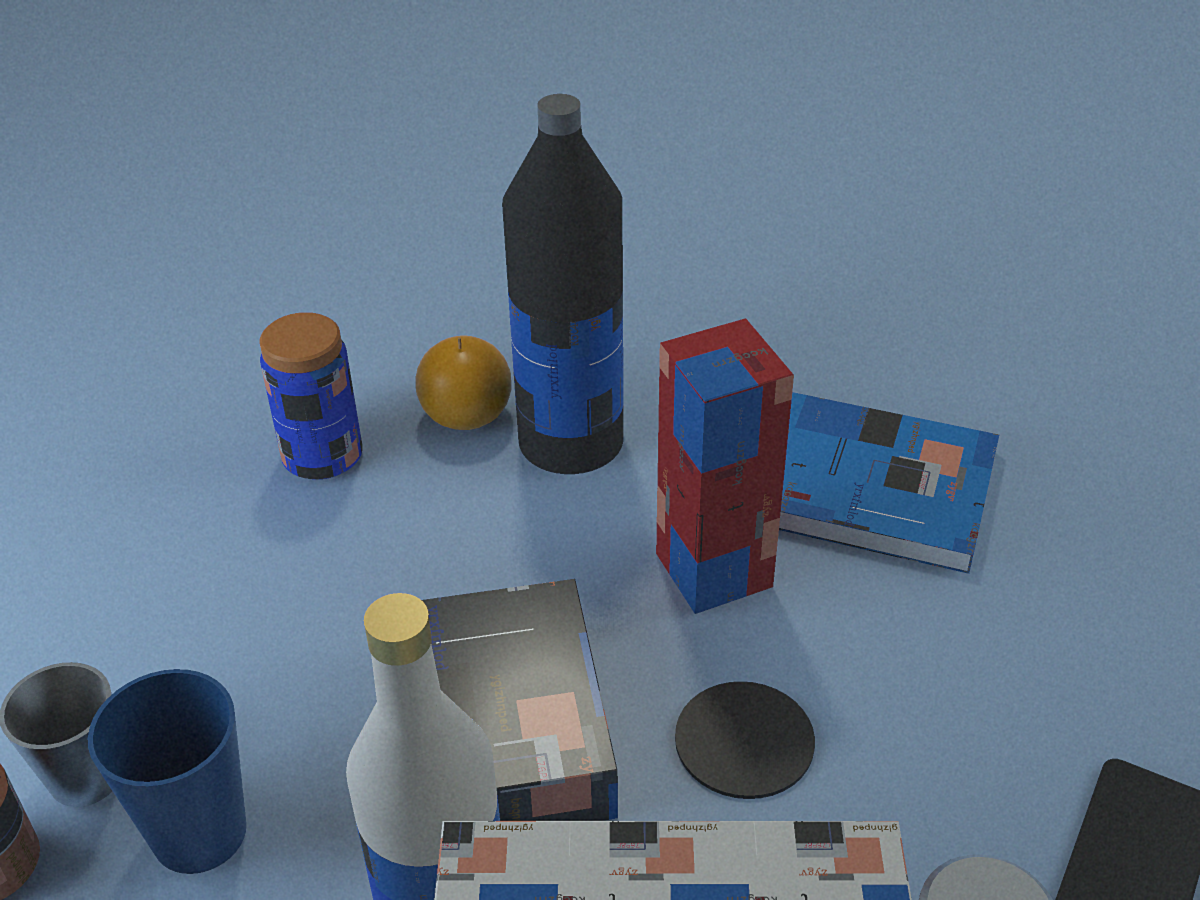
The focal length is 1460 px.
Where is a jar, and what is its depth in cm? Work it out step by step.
Pixel: (310, 395)
Edge pixels: (294, 313), (327, 478)
Size in pixels = √((327 − 294)² + (478 − 313)²) = 168 px
Real size ≈ 13.6 cm
Distance from the camera = focal length × real size / size in pixels = 1460 × 13.6 / 168 = 118.2 cm
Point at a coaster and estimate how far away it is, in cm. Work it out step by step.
Pixel: (744, 740)
Edge pixels: (675, 740), (814, 740)
Size in pixels = 814 − 675 = 139 px
Real size ≈ 9.4 cm
Distance from the camera = focal length × real size / size in pixels = 1460 × 9.4 / 139 = 98.7 cm
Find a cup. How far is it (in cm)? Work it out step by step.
Pixel: (168, 745)
Edge pixels: (131, 681), (239, 846)
Size in pixels = √((239 − 131)² + (846 − 681)²) = 197 px
Real size ≈ 12.8 cm
Distance from the camera = focal length × real size / size in pixels = 1460 × 12.8 / 197 = 94.9 cm
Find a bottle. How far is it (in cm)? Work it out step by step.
Pixel: (565, 296)
Edge pixels: (508, 283), (622, 283)
Size in pixels = 622 − 508 = 114 px
Real size ≈ 8.5 cm
Distance from the camera = focal length × real size / size in pixels = 1460 × 8.5 / 114 = 108.9 cm
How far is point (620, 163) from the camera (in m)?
1.542
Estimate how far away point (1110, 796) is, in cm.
94.6
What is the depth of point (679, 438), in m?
1.000
